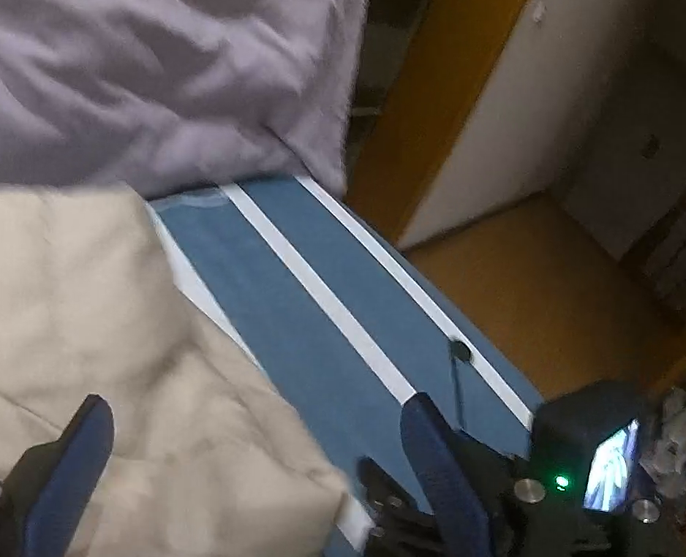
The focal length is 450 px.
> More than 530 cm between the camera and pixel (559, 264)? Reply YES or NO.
NO
